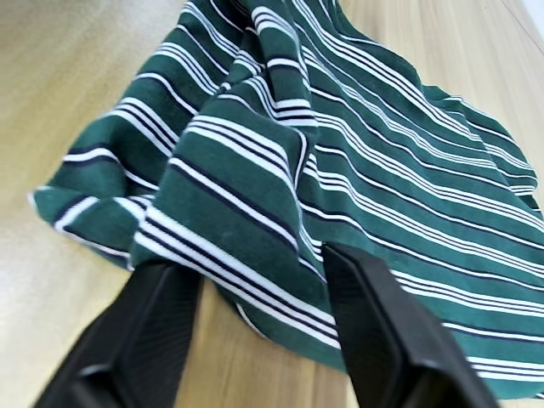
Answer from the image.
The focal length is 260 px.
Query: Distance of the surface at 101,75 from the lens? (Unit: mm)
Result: 117 mm
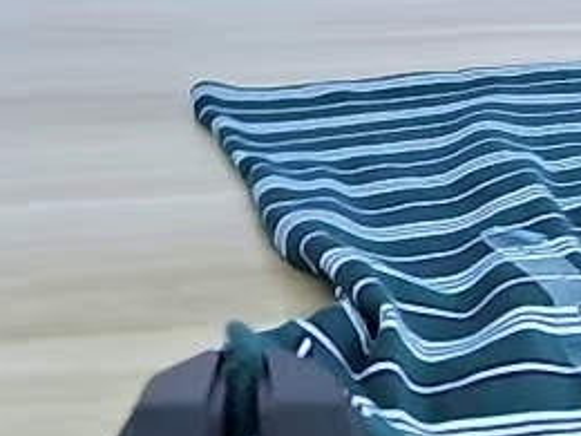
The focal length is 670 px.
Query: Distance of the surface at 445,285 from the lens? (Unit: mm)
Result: 226 mm
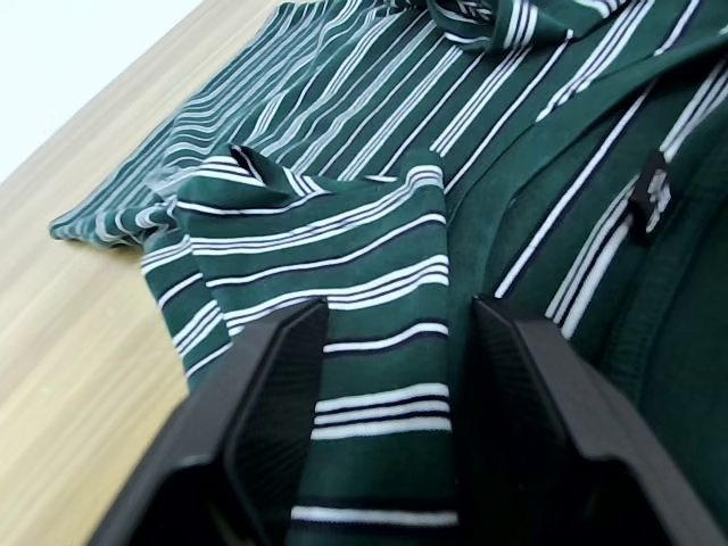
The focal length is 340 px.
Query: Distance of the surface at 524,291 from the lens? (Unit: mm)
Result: 90 mm
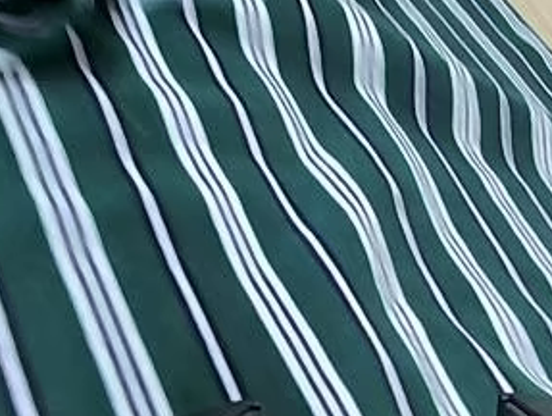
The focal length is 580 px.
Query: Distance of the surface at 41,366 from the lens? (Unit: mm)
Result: 129 mm
